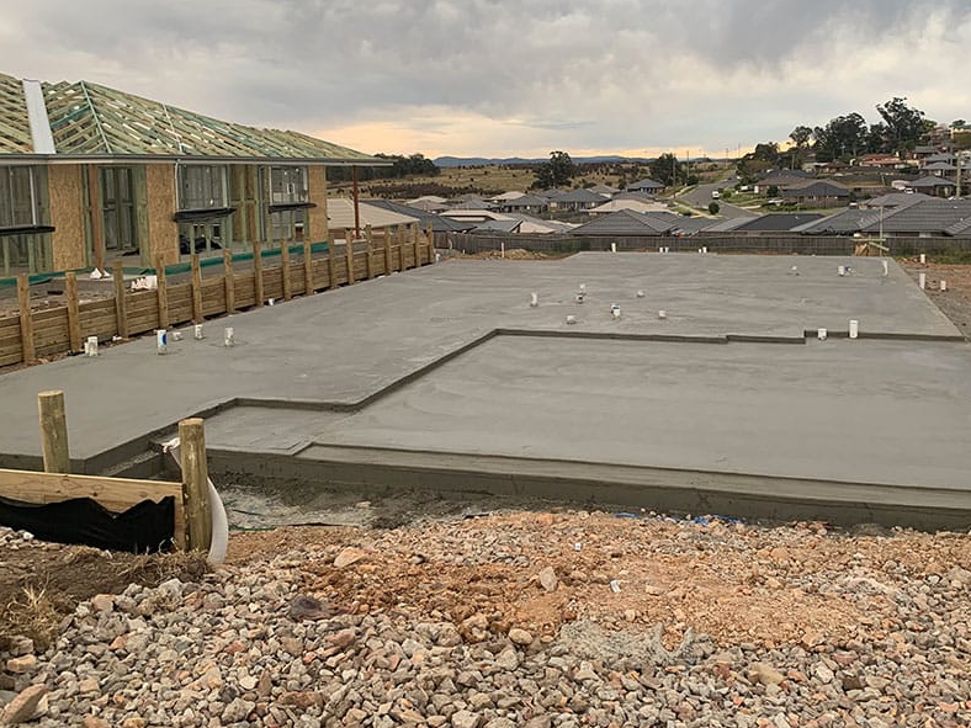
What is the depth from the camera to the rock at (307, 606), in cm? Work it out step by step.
Edge pixels: (288, 609), (332, 609)
Actual size parallel to the image plane: about 26.1 cm
Size in pixels = 332 - 288 = 44 px
Focal length: about 850 px
Depth = focal length * actual size / size in pixels = 850 * 26.1 / 44 = 504.2 cm
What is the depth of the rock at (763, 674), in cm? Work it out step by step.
Edge pixels: (748, 670), (783, 681)
Actual size parallel to the image plane: about 19.1 cm
Size in pixels = sqrt((783 - 748)^2 + (681 - 670)^2) = 37 px
Depth = focal length * actual size / size in pixels = 850 * 19.1 / 37 = 438.8 cm
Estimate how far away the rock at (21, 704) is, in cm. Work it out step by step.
Edge pixels: (3, 723), (44, 685)
Actual size parallel to the image plane: about 26.2 cm
Size in pixels = sqrt((44 - 3)^2 + (723 - 685)^2) = 56 px
Depth = focal length * actual size / size in pixels = 850 * 26.2 / 56 = 397.7 cm
